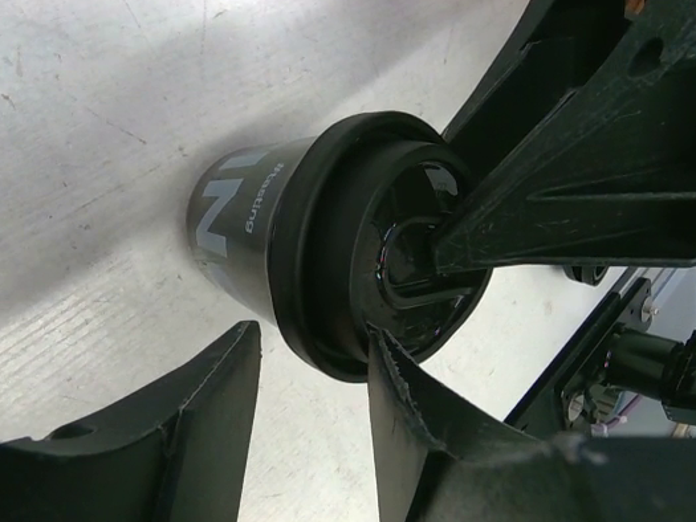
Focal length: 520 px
In this photo, of the spot at pixel (241, 350) and the spot at pixel (370, 268), the one closer to the camera is the spot at pixel (241, 350).
The real-world distance between the spot at pixel (241, 350) and the spot at pixel (338, 510) is approximately 24.2 cm.
The estimated depth of the spot at pixel (131, 431) from the camera is 7.2 cm.
Between the spot at pixel (576, 127) and the spot at pixel (338, 510), the one lying at greater depth is the spot at pixel (338, 510).
